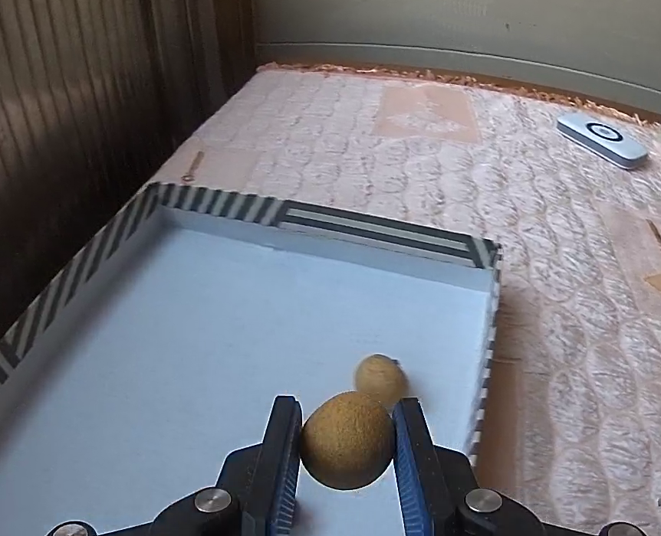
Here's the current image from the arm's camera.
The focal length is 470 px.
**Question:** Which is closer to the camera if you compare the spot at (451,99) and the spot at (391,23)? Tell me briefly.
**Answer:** Should be the spot at (451,99).

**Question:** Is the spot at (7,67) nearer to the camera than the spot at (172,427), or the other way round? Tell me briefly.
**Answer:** the spot at (172,427)

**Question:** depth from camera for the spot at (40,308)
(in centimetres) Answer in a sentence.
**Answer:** I'd say 21.8 centimetres.

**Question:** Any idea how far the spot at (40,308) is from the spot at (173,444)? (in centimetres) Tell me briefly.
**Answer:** Around 10.5 centimetres.

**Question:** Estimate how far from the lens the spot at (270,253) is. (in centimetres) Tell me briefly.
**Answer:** Estimated at 29.2 centimetres.

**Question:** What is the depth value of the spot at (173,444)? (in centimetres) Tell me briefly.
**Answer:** Around 19.4 centimetres.

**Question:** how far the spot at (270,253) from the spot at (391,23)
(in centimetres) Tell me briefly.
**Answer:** 56.6 centimetres or so.

